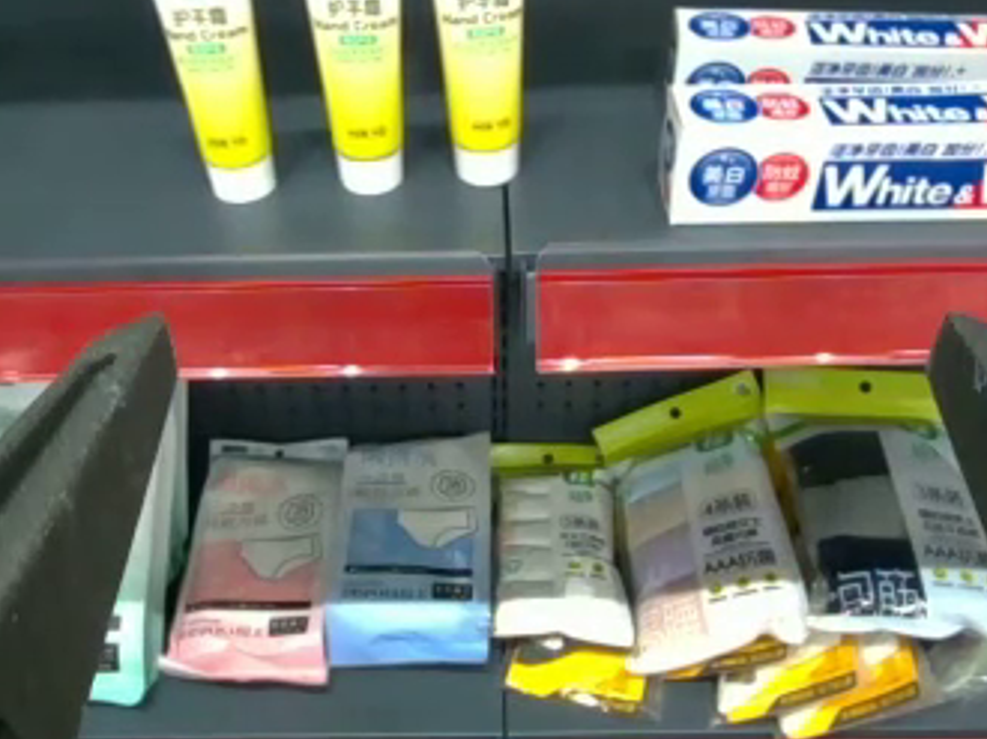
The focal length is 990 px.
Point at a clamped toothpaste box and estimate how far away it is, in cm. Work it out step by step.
Pixel: (806, 154)
Endpoints: (952, 83), (952, 215)
Size in pixels = 215 - 83 = 132 px
Physical size: about 5.1 cm
Depth = focal length * physical size / size in pixels = 990 * 5.1 / 132 = 38.2 cm
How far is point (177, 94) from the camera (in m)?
0.497
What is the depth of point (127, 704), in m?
0.702
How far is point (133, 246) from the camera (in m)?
0.396
